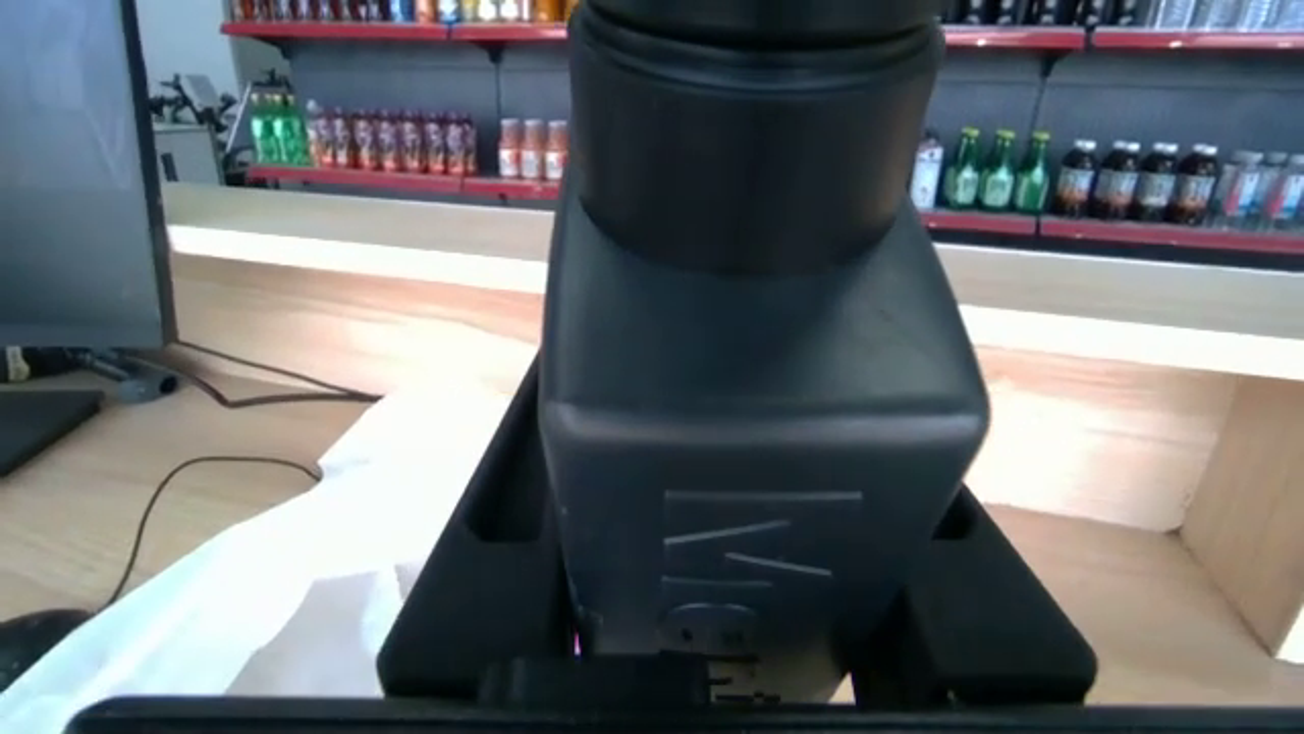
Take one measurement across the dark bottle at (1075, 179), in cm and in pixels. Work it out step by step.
Physical size ≈ 17.1 cm
Endpoints: (1066, 217), (1086, 140)
Apparent size = sqrt((1086 - 1066)^2 + (217 - 140)^2) = 80 px
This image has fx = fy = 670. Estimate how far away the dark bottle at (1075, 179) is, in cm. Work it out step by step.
Depth = focal length * physical size / apparent size = 670 * 17.1 / 80 = 143.2 cm
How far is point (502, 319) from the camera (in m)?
0.50
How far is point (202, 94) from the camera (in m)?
2.82
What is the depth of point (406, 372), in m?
0.54
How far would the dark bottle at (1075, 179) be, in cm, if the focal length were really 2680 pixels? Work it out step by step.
Depth = focal length * physical size / apparent size = 2680 * 17.1 / 80 = 572.9 cm
